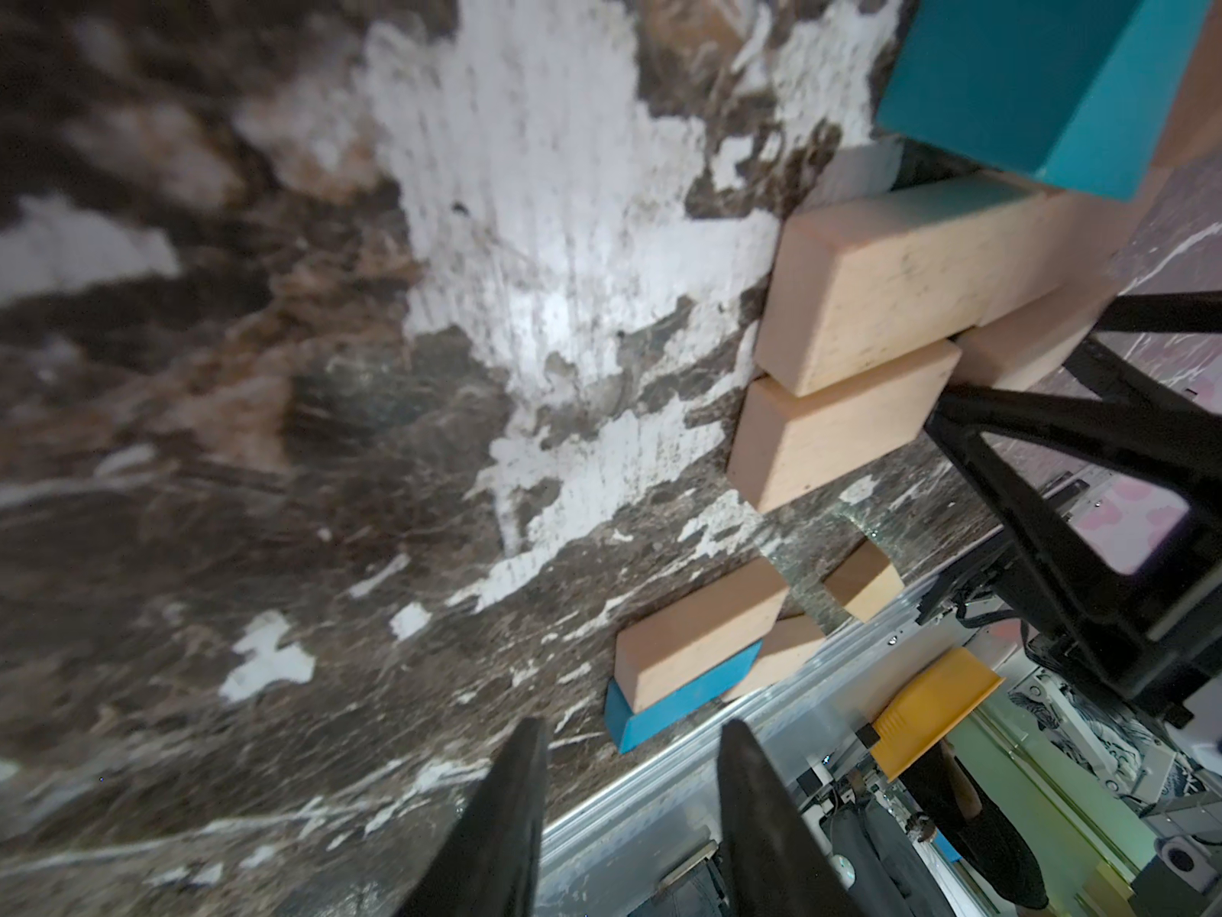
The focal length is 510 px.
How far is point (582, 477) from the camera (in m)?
0.106
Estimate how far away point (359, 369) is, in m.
0.069
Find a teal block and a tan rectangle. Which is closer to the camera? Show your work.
Teal block: at (1039, 87), depth ≈ 6.8 cm
Tan rectangle: at (805, 441), depth ≈ 11.3 cm
Comparison: 6.8 < 11.3
Answer: teal block
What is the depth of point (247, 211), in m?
0.053
